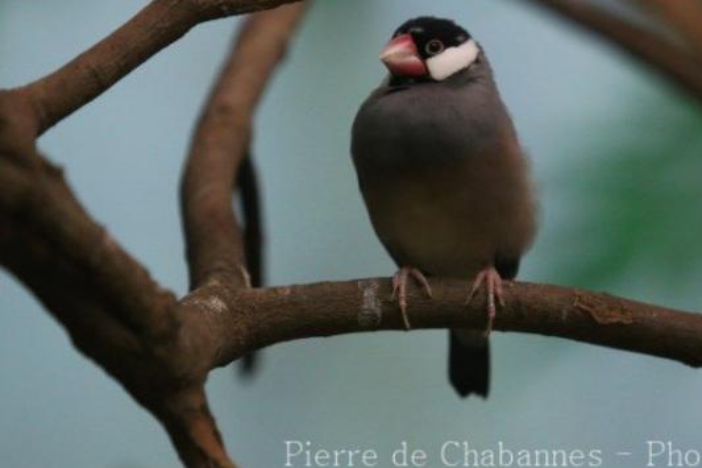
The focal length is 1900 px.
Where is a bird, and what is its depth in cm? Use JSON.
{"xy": [445, 177], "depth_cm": 58.5}
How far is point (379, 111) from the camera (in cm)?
59.6
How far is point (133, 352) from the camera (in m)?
0.433
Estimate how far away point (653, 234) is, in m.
0.745
